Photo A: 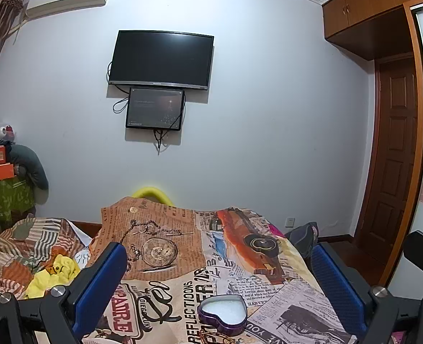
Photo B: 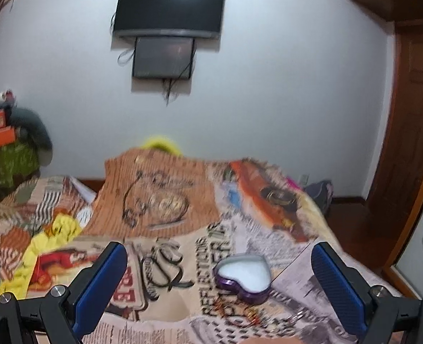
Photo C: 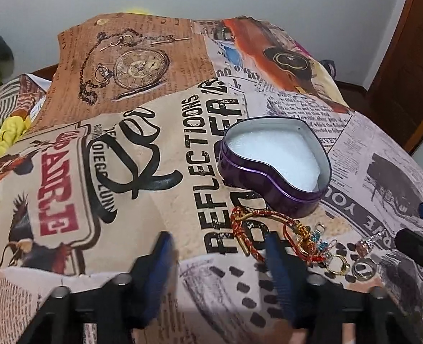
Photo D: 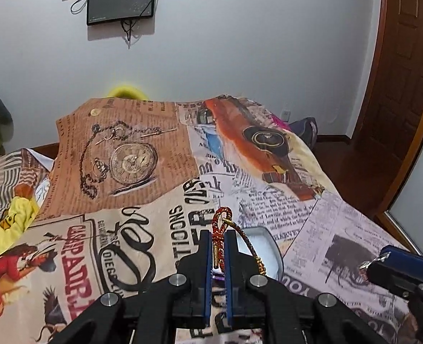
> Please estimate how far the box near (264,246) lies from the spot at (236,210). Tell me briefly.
Looks like 0.09 metres.
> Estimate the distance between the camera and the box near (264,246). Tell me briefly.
The depth is 0.27 metres.
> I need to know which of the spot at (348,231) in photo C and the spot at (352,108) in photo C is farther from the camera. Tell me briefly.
Probably the spot at (352,108) in photo C.
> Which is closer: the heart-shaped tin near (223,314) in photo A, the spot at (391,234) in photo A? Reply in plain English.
The heart-shaped tin near (223,314) in photo A, by the look of it.
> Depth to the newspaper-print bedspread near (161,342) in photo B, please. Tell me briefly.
0.22 metres, roughly.
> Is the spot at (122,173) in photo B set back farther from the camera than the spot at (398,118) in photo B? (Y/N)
N
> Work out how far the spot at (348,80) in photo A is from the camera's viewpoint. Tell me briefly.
Maybe 1.77 metres.
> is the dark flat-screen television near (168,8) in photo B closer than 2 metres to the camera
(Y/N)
Y
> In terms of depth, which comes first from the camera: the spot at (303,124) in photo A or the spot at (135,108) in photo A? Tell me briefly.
Going with the spot at (135,108) in photo A.
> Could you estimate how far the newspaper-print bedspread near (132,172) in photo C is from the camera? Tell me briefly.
0.21 metres from the camera.
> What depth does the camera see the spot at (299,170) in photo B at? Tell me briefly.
1.80 metres.
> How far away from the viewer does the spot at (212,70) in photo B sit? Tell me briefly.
Approximately 1.42 metres.
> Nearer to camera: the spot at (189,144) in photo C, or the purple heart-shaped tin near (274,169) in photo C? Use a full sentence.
Pretty sure it's the purple heart-shaped tin near (274,169) in photo C.
